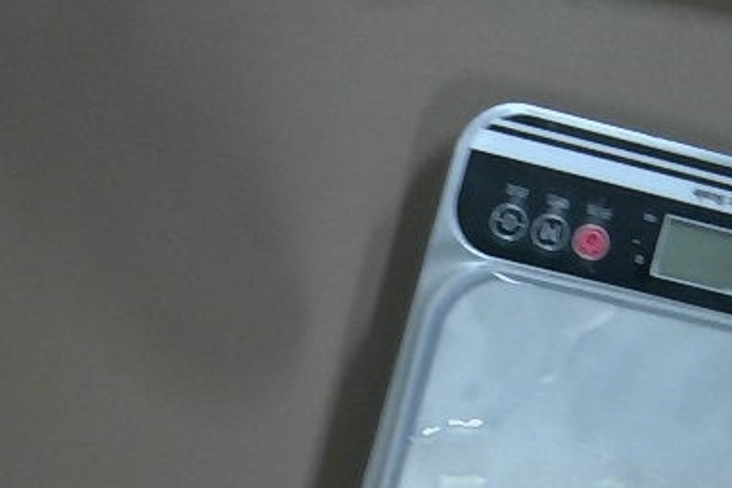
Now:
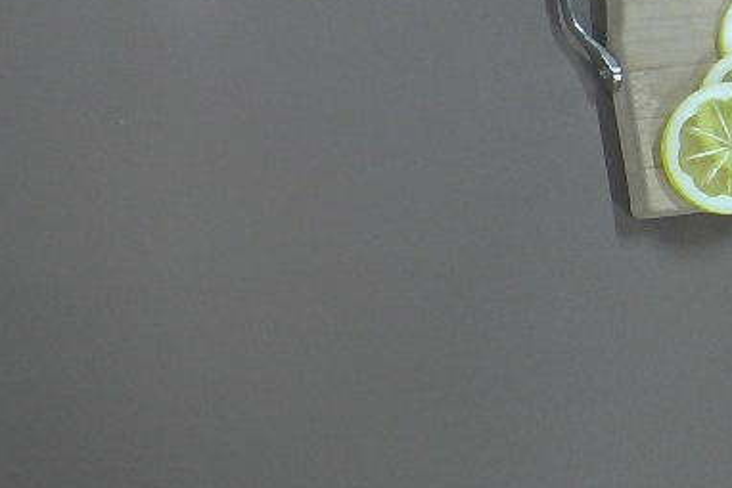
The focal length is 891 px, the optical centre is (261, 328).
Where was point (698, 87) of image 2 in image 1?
out of view
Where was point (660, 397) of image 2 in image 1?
[272, 157]
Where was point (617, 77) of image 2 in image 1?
out of view
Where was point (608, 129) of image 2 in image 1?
out of view
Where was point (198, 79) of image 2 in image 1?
out of view
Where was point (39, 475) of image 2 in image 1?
out of view
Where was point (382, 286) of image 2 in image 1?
out of view
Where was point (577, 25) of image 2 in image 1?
out of view
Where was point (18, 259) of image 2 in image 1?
out of view
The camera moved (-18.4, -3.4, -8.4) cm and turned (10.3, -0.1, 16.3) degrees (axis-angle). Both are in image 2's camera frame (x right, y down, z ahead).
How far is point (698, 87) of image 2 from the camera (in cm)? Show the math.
Same point in image 1: out of view, so can't triangulate
Estimated depth ≈ 39.4 cm
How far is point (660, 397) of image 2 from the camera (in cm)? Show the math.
Same point in image 1: (272, 157)
Lens distortion: small
With the camera's turn undone = (272, 157) rotated by (-10.3, 0.1, -16.3) degrees = (248, 321)
Parallax in x = 248 - 660 = -412 px
Pixels from centre = 248 - 261 = -13 px
Depth = (focal length * move right - pixels from centre * move ahead) / parallax = (891 * (-18.4) - (-13) * (-8.4)) / (-412) = (-16394.4 - 109.2) / (-412) = -16503.6 / (-412) = 40.1 cm
